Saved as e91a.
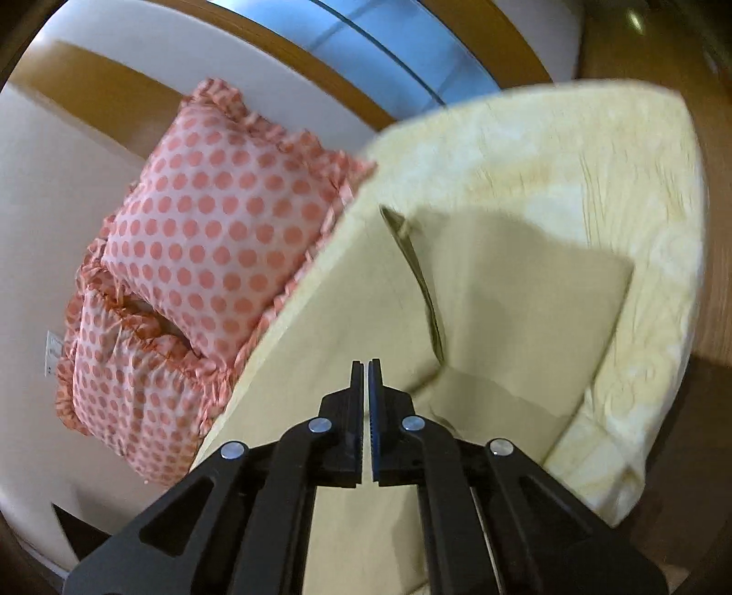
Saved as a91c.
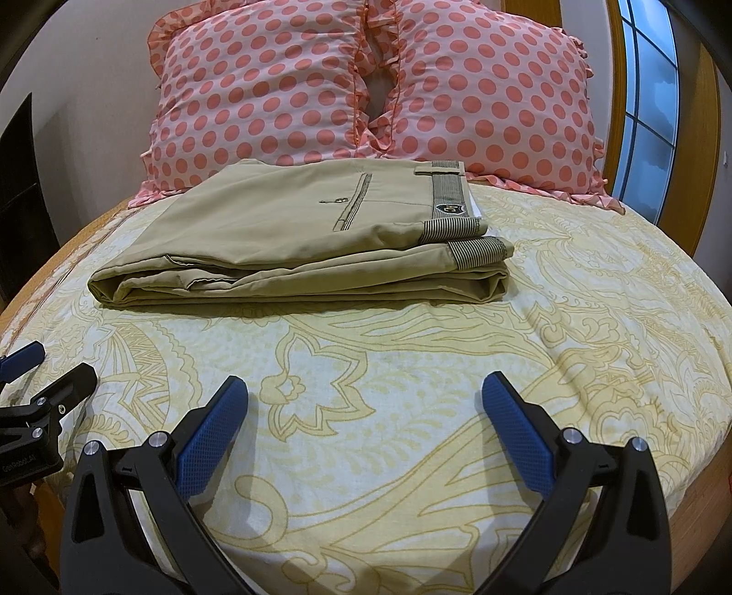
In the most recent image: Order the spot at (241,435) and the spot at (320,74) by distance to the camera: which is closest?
The nearer one is the spot at (241,435).

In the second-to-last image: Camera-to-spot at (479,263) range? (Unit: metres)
Estimated at 0.142 m.

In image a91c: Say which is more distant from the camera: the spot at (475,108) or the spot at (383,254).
the spot at (475,108)

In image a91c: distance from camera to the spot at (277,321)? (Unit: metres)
About 0.147 m from the camera.

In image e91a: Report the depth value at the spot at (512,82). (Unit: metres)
The spot at (512,82) sits about 0.951 m away.

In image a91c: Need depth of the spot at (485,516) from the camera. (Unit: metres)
The camera is 0.069 m from the spot at (485,516).

